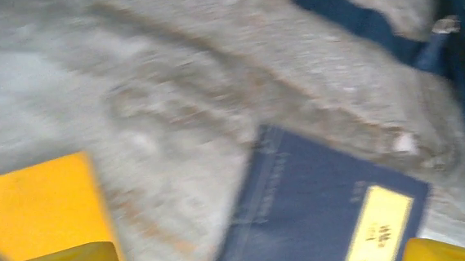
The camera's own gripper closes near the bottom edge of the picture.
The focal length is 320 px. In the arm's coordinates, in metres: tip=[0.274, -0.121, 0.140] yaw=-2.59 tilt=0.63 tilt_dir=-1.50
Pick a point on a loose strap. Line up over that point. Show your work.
Loose strap: at (356, 19)
Going straight down, the gripper lands at: (199, 210)
Error right in the picture: about 0.119 m
Error up in the picture: about 0.143 m
Picture right, in the arm's axes = (cos(yaw), sin(yaw)) = (cos(-2.59), sin(-2.59)) = (-0.852, -0.524)
Picture up, in the arm's axes = (-sin(yaw), cos(yaw)) = (0.524, -0.852)
Move = error right * picture right + error up * picture up = 0.119 * (-0.852, -0.524) + 0.143 * (0.524, -0.852) = (-0.026, -0.184) m
New position = tip + move = (0.274, -0.121) + (-0.026, -0.184) = (0.248, -0.305) m
Distance to move = sqrt((-0.026)^2 + (-0.184)^2) = 0.186 m
Lined up already (within 0.02 m)? 0.186 >= 0.02, so no
